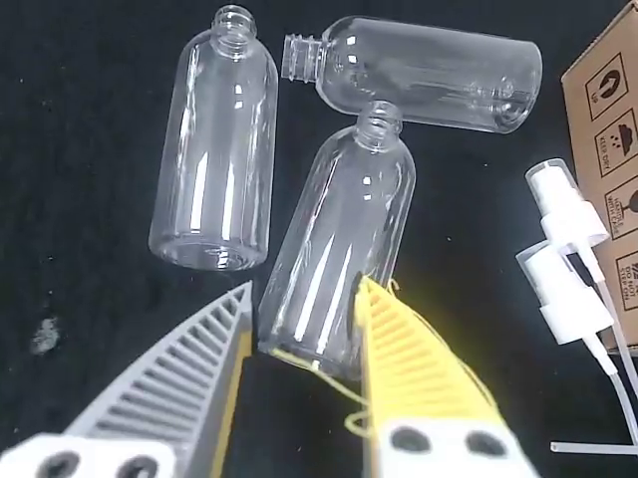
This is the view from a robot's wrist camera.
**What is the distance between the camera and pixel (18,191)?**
about 18.3 centimetres

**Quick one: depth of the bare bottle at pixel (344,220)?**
about 17.0 centimetres

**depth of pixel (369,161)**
about 17.9 centimetres

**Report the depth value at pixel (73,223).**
about 18.1 centimetres

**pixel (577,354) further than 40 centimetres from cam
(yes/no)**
no

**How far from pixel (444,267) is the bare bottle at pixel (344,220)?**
about 5.8 centimetres

